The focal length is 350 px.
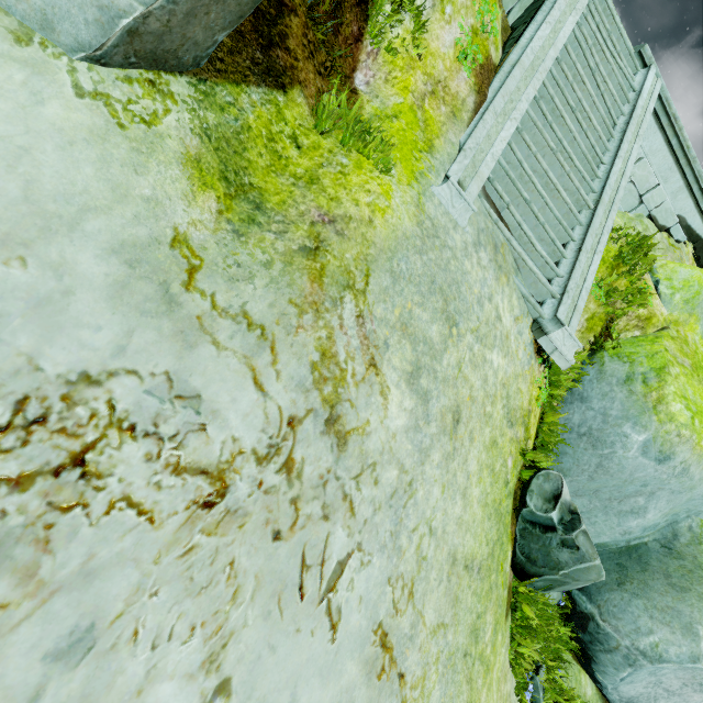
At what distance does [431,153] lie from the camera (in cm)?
398

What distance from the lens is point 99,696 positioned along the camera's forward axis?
1615 millimetres

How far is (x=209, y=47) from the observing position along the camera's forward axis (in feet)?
6.94

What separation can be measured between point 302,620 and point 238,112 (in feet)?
10.9

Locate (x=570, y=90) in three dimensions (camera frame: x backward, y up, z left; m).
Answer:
(-6.02, 4.47, -3.75)

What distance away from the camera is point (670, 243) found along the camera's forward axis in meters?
9.15

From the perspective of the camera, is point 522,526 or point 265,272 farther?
point 522,526

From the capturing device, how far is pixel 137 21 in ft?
5.75

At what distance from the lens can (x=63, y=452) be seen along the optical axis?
1664 millimetres

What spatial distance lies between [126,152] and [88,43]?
1.63 ft

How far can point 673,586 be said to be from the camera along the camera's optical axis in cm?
582

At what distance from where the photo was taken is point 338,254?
2.67 m

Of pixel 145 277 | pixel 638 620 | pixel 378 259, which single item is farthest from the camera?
pixel 638 620

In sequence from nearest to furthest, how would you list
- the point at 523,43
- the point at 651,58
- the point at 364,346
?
the point at 364,346, the point at 523,43, the point at 651,58

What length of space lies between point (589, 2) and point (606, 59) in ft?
3.40

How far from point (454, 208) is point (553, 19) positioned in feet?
14.2

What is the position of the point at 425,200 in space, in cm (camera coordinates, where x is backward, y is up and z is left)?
(-368, 158, -78)

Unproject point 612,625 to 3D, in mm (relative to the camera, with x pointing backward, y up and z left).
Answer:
(-5926, -4620, -4398)

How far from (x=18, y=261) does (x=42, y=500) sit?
1.10 meters

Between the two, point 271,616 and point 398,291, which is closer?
point 271,616

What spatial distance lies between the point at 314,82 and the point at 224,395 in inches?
107

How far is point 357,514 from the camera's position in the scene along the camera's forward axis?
2473 mm

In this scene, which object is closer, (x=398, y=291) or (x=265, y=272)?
(x=265, y=272)
